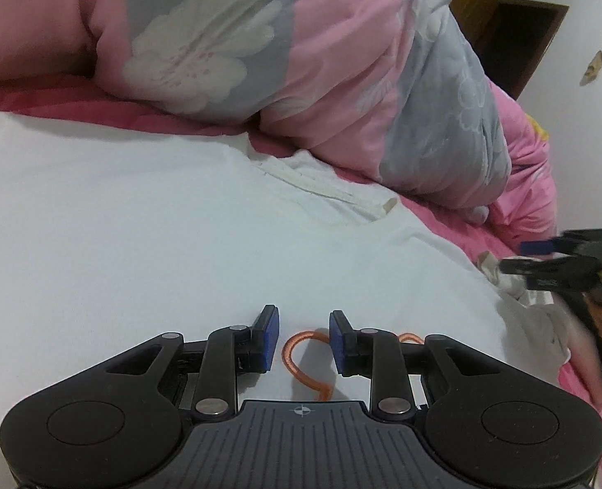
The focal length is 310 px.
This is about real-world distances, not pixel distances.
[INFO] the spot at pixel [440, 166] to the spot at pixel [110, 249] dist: 37.5 cm
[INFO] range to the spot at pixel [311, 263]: 20.1 cm
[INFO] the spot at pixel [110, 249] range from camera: 12.3 cm
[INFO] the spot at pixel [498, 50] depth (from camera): 180.1 cm
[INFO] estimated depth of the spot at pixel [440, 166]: 36.2 cm
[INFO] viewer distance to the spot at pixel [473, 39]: 184.9 cm
